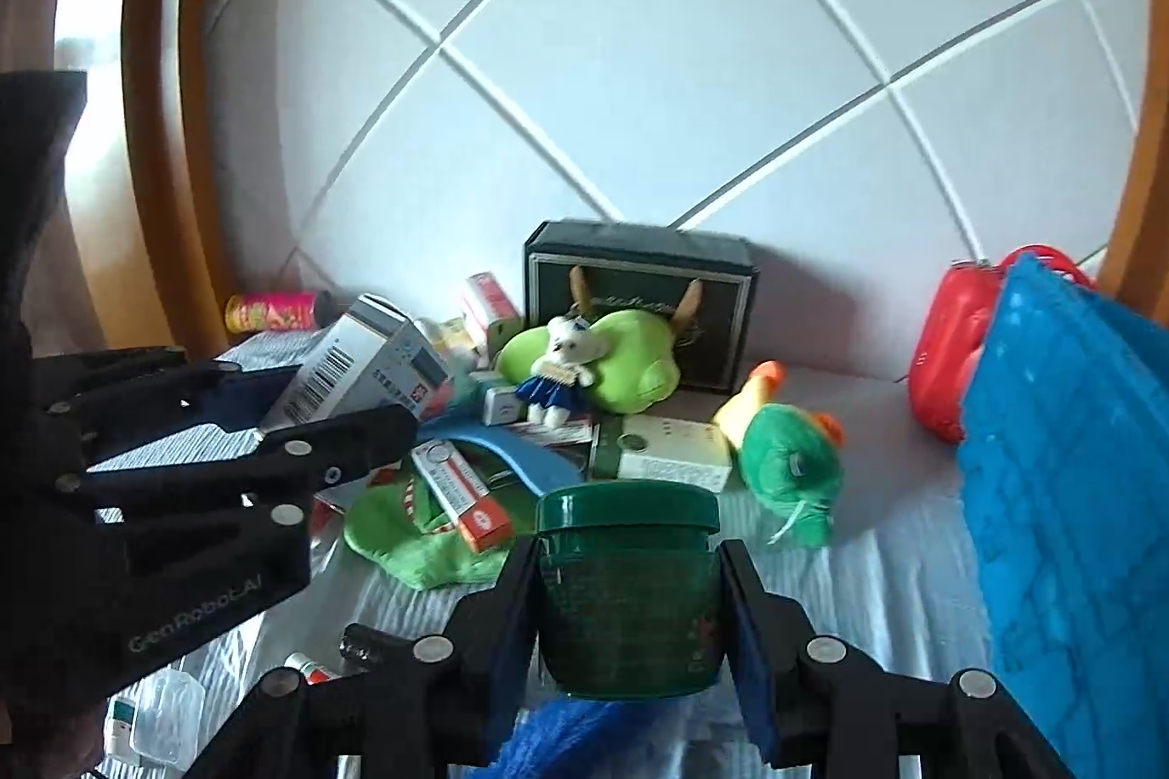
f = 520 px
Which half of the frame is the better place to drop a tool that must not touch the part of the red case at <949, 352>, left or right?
Left.

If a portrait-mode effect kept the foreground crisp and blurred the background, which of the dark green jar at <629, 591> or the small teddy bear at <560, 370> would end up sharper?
The dark green jar.

